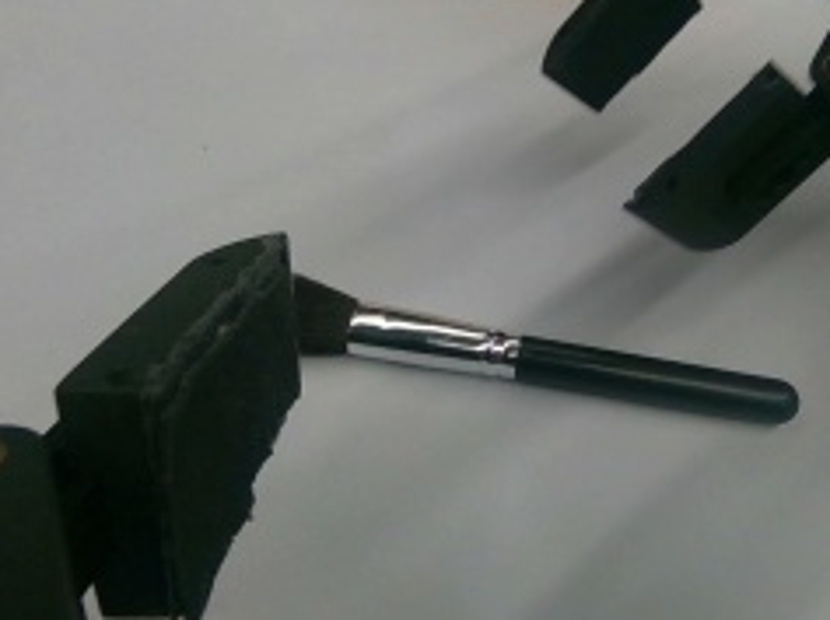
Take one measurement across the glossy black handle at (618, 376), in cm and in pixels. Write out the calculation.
True span: about 7.4 cm
Edge pixels: (520, 359), (796, 407)
Apparent span = sqrt((796 - 520)^2 + (407 - 359)^2) = 280 px
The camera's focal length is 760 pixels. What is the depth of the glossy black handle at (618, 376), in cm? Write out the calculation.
Distance = focal length * true span / apparent span = 760 * 7.4 / 280 = 20.1 cm
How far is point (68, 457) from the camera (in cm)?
6.5
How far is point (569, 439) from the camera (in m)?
0.20
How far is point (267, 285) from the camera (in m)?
0.09
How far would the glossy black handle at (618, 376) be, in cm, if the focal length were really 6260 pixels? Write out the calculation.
Distance = focal length * true span / apparent span = 6260 * 7.4 / 280 = 165.4 cm
